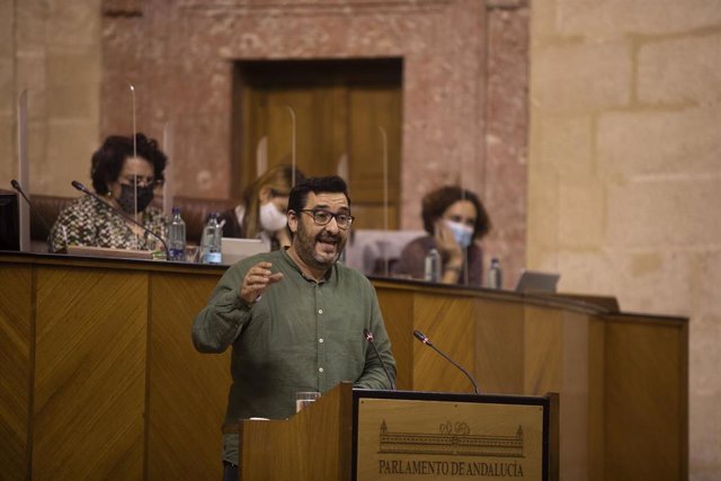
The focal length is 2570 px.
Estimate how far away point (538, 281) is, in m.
12.903
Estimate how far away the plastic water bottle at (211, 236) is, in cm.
1065.2
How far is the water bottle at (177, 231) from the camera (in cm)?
1091.0
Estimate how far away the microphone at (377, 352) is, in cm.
768.6
